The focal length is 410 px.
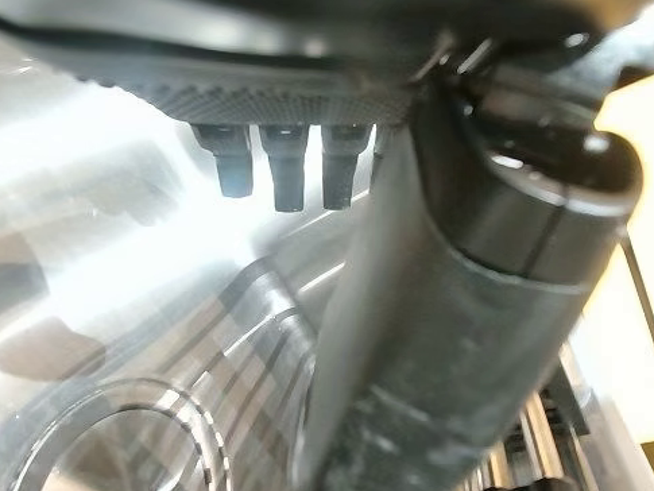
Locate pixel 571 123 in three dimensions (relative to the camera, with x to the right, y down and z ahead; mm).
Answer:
(31, -16, 52)

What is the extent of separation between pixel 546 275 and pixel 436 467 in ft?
0.127

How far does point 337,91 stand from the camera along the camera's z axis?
6.2 cm

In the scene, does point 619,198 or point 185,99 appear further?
point 185,99

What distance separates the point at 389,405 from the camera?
60 millimetres

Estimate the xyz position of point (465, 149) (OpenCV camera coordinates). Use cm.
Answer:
(1.5, -1.1, 4.5)

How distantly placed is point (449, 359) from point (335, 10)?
0.148 feet

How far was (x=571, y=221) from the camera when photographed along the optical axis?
42mm

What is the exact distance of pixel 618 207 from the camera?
0.043 m

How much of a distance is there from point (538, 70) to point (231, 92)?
4.4 cm

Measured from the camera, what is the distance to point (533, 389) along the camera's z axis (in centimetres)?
5.8

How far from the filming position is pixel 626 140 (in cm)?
5.0

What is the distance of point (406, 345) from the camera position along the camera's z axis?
0.055m

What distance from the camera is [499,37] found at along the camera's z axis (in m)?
0.049

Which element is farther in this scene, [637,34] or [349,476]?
[349,476]

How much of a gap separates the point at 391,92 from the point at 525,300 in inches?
1.42

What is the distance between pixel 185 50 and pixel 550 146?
0.047 metres

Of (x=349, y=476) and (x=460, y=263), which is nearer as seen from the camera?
(x=460, y=263)

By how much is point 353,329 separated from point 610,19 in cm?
5.0

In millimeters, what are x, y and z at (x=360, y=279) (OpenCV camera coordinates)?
(5, 5, 61)

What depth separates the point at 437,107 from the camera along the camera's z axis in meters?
0.050
